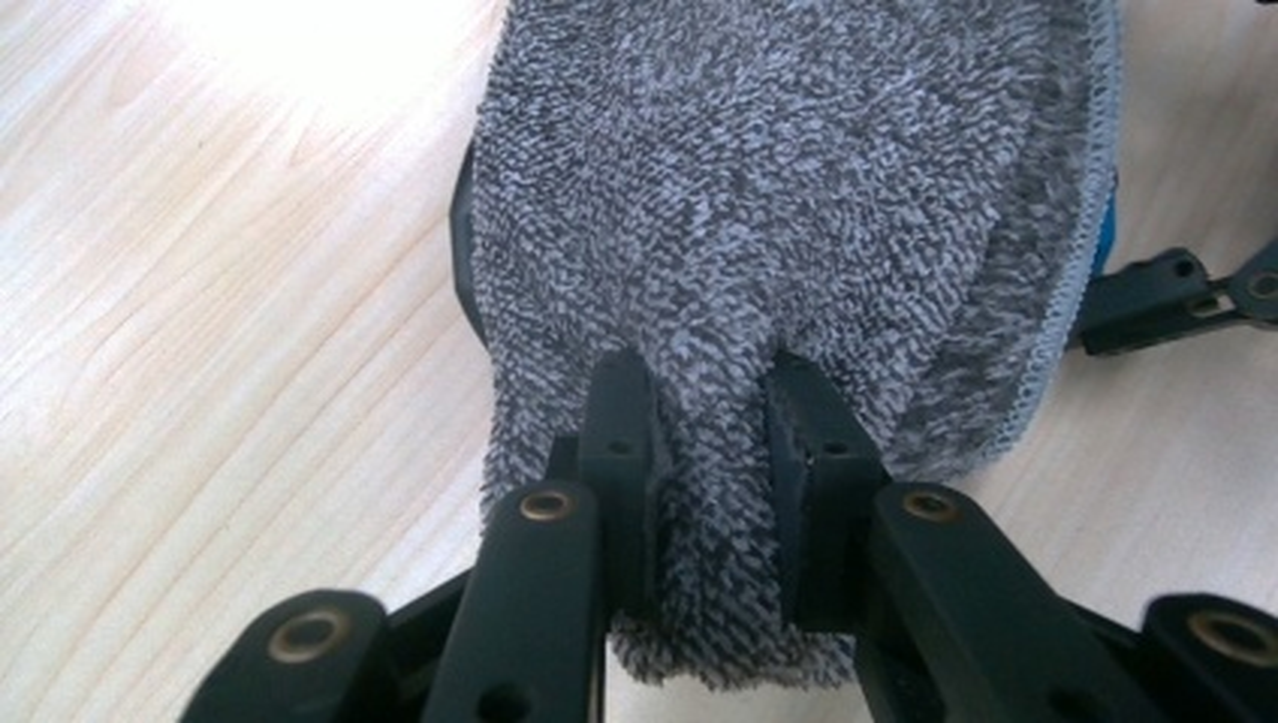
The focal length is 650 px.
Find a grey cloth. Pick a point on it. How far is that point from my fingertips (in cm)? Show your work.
Where the fingertips would meet: at (698, 399), depth ≈ 11.2 cm
Grey cloth: at (785, 197), depth ≈ 11.7 cm
Ahead = object depth - fingertip depth = 11.7 - 11.2 = 0.5 cm
Right of the fingertips ≈ 1.6 cm
Down from the fingertips ≈ -3.6 cm
Straight-line distance = √(ahead² + right² + down²) = √(0.5² + 1.6² + (-3.6)²) = 4.0 cm
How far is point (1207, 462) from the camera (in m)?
0.146
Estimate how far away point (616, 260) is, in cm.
11.7
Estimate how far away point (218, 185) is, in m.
0.193
